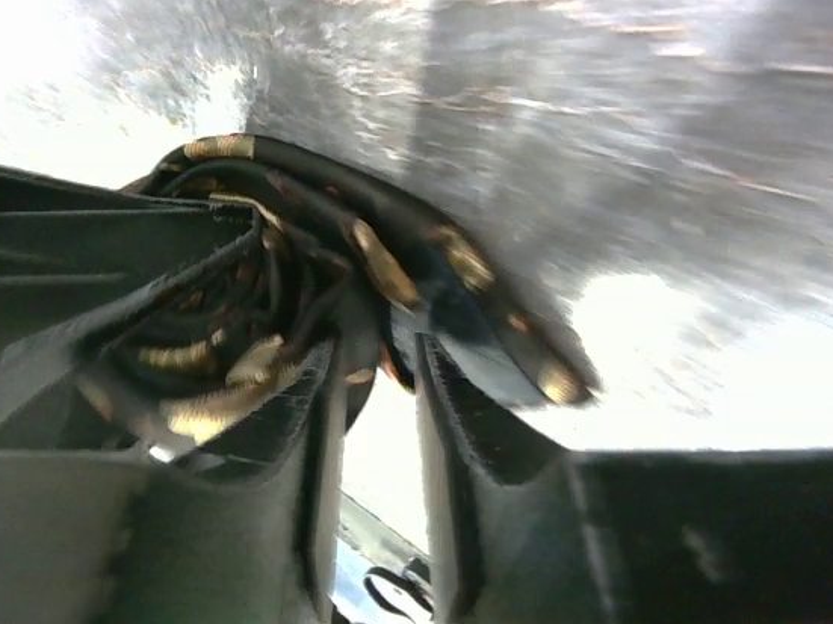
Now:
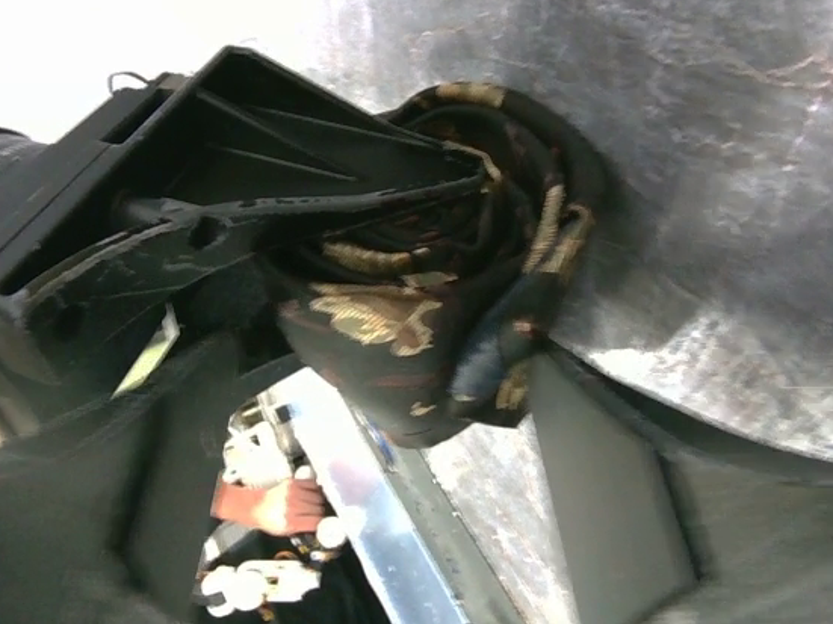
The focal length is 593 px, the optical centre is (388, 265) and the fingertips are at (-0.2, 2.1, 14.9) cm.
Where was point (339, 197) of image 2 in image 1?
[104, 307]
